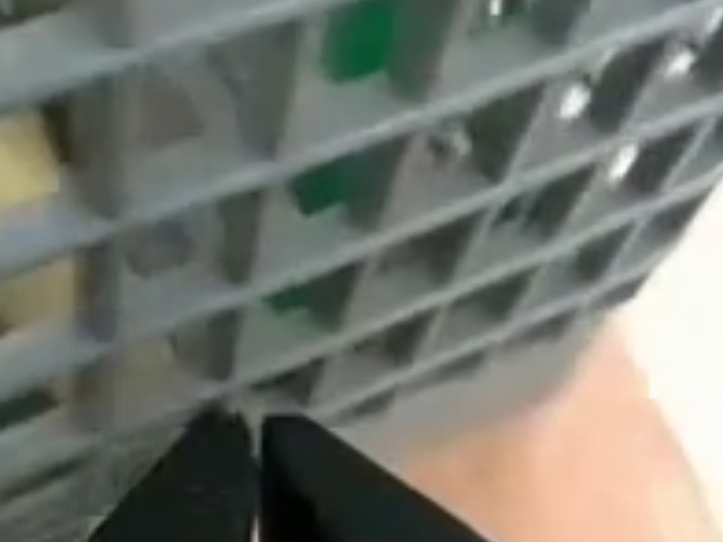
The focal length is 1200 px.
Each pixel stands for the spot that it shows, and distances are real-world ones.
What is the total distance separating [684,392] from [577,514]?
0.026 m

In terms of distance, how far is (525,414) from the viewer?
167 mm

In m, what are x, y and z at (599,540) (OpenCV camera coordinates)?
(0.029, 0.034, 0.157)

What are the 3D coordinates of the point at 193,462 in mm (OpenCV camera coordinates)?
(-13, 15, 91)

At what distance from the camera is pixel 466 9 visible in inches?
3.60

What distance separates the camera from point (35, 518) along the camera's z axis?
0.125 meters

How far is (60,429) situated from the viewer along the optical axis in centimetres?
11.3

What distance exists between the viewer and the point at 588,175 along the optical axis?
5.00 inches

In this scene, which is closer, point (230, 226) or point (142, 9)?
point (142, 9)

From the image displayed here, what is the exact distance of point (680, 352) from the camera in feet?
0.582

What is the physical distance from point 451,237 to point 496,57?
0.087 feet

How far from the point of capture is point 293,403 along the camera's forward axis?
136 mm

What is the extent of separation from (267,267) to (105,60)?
0.036m

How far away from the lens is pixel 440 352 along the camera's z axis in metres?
0.146

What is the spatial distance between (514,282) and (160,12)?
0.076 metres

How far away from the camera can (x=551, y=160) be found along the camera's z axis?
0.388 ft

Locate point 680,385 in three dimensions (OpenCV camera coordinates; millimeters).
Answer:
(42, 16, 174)

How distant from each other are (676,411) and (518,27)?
0.084 meters

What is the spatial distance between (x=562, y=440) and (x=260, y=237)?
0.249ft
